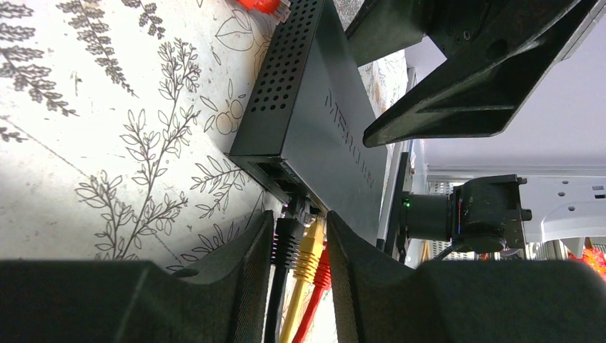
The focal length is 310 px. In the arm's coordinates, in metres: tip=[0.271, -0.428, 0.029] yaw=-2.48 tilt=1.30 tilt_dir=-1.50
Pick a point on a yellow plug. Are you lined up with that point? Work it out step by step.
Yellow plug: at (312, 242)
Where the gripper would land if lowered vertically: (300, 213)
Error right in the image ≈ 0.004 m
Error up in the image ≈ -0.014 m
Image right, in the arm's axes = (cos(yaw), sin(yaw)) = (cos(-2.48), sin(-2.48)) = (-0.789, -0.614)
Image up, in the arm's axes = (-sin(yaw), cos(yaw)) = (0.614, -0.789)
Move = error right · image right + error up · image up = 0.004 · (-0.789, -0.614) + (-0.014) · (0.614, -0.789) = (-0.012, 0.009) m
New position = tip + move = (0.271, -0.428) + (-0.012, 0.009) = (0.259, -0.419) m
Distance to move = √((-0.012)² + 0.009²) = 0.015 m
Lined up (within 0.02 m)? 0.015 < 0.02, so yes
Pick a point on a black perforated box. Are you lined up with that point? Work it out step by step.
Black perforated box: at (299, 150)
Where the gripper would land if lowered vertically: (300, 213)
Error right in the image ≈ -0.019 m
Error up in the image ≈ 0.028 m
Image right, in the arm's axes = (cos(yaw), sin(yaw)) = (cos(-2.48), sin(-2.48)) = (-0.789, -0.614)
Image up, in the arm's axes = (-sin(yaw), cos(yaw)) = (0.614, -0.789)
Move = error right · image right + error up · image up = -0.019 · (-0.789, -0.614) + 0.028 · (0.614, -0.789) = (0.032, -0.010) m
New position = tip + move = (0.271, -0.428) + (0.032, -0.010) = (0.303, -0.438) m
Distance to move = √(0.032² + (-0.010)²) = 0.034 m
Lined up (within 0.02 m)? 0.034 ≥ 0.02, so no
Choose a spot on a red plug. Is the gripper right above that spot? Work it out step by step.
Red plug: at (322, 271)
Where the gripper would land if lowered vertically: (300, 213)
Error right in the image ≈ 0.019 m
Error up in the image ≈ -0.031 m
Image right, in the arm's axes = (cos(yaw), sin(yaw)) = (cos(-2.48), sin(-2.48)) = (-0.789, -0.614)
Image up, in the arm's axes = (-sin(yaw), cos(yaw)) = (0.614, -0.789)
Move = error right · image right + error up · image up = 0.019 · (-0.789, -0.614) + (-0.031) · (0.614, -0.789) = (-0.034, 0.013) m
New position = tip + move = (0.271, -0.428) + (-0.034, 0.013) = (0.237, -0.415) m
Distance to move = √((-0.034)² + 0.013²) = 0.036 m
Lined up (within 0.02 m)? 0.036 ≥ 0.02, so no
